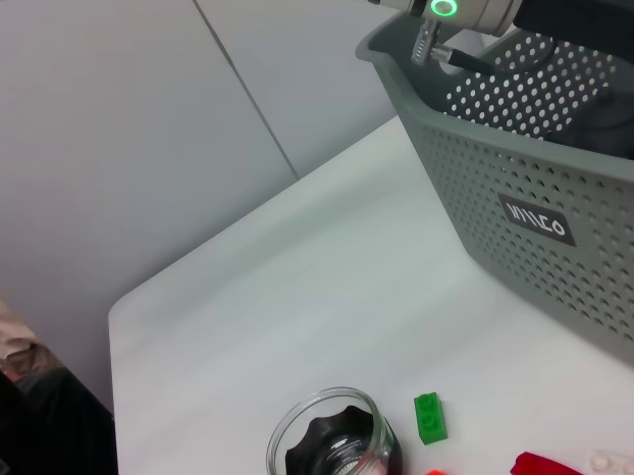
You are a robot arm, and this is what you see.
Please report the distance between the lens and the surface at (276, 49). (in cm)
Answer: 78.1cm
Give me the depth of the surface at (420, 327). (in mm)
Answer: 475mm
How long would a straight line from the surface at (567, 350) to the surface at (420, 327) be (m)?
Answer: 0.114m
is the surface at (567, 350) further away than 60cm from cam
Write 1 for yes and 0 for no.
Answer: 0
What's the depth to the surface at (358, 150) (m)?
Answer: 0.798m
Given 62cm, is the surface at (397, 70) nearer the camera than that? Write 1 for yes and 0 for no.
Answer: 1
